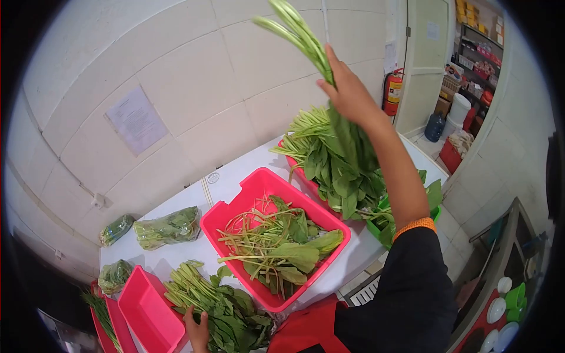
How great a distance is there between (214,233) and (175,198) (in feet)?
1.595

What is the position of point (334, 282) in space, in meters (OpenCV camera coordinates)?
(0.184, 0.380, 0.566)

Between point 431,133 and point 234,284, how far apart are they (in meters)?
2.965

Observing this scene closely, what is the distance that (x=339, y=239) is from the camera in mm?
557

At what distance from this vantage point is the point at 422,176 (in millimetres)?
608

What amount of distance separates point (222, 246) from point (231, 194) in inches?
11.99

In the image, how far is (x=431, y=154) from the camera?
194.5 centimetres

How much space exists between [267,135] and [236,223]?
21.73 inches

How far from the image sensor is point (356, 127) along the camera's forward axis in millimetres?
325

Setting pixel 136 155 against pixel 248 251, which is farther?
pixel 136 155

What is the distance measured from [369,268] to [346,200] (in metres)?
0.320

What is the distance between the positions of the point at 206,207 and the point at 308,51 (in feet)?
2.657

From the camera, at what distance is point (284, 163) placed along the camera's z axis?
0.924 m

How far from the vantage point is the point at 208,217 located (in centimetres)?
64.0

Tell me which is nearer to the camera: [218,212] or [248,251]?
[248,251]

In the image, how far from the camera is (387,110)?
1.426 meters

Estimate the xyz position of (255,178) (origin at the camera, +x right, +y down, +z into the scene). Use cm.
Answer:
(-11.5, 0.3, 71.9)

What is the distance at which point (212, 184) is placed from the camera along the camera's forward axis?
36.58 inches

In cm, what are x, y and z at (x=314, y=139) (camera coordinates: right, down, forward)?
(11.3, -14.7, 67.0)

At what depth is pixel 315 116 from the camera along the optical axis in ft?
2.254
